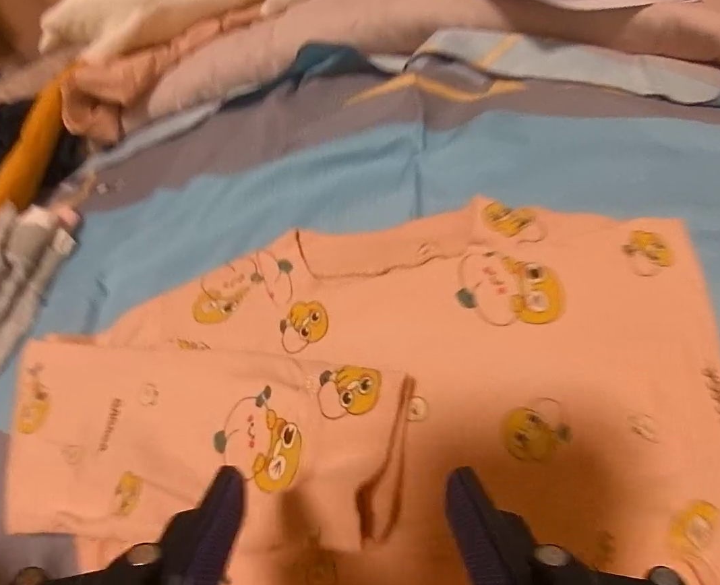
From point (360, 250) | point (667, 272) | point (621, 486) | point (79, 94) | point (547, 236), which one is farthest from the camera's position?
point (79, 94)

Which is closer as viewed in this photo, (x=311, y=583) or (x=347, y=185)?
(x=311, y=583)

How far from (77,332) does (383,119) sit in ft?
0.889

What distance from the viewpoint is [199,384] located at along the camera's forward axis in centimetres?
18.7

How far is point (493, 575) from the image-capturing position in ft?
0.224

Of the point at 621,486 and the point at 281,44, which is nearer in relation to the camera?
the point at 621,486

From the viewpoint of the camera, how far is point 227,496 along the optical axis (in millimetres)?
91

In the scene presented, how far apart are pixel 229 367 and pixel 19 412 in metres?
0.159

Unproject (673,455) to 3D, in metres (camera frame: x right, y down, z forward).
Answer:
(0.117, 0.053, 0.113)

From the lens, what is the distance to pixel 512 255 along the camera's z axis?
0.628ft

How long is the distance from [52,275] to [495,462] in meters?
0.423

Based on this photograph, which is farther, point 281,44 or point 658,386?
point 281,44

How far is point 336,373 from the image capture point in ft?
0.566

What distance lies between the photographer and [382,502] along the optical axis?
0.138 m

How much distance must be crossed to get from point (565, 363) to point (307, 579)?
13.3 centimetres

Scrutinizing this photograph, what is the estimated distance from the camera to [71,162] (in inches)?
19.40

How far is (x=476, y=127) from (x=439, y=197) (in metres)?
0.073

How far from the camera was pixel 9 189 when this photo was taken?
0.408 meters

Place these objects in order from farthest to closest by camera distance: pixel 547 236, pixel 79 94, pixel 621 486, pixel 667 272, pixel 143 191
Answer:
pixel 79 94
pixel 143 191
pixel 547 236
pixel 667 272
pixel 621 486

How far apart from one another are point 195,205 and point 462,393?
24.7 cm

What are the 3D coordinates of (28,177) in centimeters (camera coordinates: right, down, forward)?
(-45.0, -18.7, 43.0)

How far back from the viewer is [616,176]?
0.213 meters

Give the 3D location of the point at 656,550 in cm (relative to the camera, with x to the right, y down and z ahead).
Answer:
(11.1, 8.6, 10.0)
